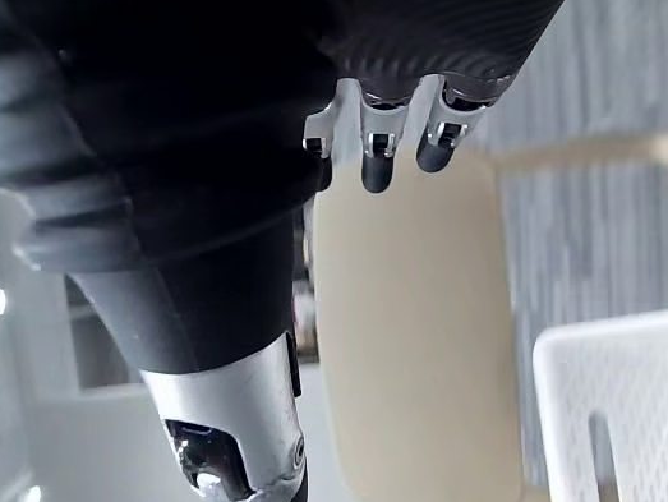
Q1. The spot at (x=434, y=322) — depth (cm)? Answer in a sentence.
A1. The spot at (x=434, y=322) lies at roughly 38.6 cm from the camera.

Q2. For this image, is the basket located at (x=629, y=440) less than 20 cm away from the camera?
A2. No

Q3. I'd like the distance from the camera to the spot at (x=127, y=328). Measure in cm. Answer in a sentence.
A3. The spot at (x=127, y=328) sits 6.2 cm from the camera.

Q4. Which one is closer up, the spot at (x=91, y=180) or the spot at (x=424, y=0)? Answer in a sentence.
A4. Between the spot at (x=91, y=180) and the spot at (x=424, y=0), the one that comes first in depth is the spot at (x=91, y=180).

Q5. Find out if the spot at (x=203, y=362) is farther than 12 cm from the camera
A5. No

